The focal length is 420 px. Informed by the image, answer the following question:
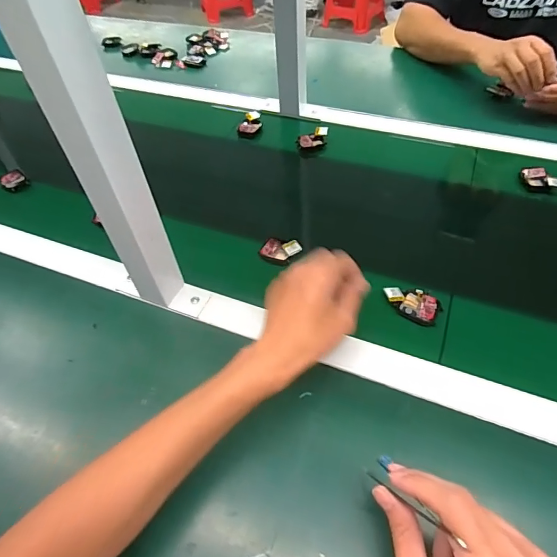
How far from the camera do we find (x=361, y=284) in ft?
1.466

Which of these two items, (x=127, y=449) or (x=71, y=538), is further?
(x=127, y=449)

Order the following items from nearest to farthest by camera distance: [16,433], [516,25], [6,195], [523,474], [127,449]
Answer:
[127,449]
[523,474]
[16,433]
[6,195]
[516,25]

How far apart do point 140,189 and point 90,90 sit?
0.107 metres

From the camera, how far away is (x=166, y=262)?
47.2cm

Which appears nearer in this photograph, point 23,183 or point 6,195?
point 23,183

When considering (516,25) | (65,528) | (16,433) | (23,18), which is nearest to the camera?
(23,18)

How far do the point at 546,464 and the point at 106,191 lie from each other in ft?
1.471

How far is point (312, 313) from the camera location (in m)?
0.387

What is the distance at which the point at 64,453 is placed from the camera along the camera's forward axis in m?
0.422

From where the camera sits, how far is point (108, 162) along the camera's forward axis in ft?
1.124

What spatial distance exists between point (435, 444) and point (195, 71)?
2.766 feet

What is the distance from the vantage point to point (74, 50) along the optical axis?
27.9 centimetres

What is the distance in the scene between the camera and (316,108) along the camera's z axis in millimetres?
739

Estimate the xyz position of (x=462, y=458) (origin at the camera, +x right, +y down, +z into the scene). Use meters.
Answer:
(0.166, 0.161, 0.393)

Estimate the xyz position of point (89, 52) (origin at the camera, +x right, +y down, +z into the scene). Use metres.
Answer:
(-0.135, -0.162, 0.290)

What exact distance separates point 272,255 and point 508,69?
48.7 cm

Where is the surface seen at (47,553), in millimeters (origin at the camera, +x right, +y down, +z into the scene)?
(-145, 171, 278)

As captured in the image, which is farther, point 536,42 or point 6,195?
point 6,195

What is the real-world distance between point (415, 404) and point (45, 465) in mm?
353

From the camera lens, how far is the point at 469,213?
1203 millimetres

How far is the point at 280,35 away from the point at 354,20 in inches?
89.16

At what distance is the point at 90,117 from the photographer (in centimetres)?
31.0
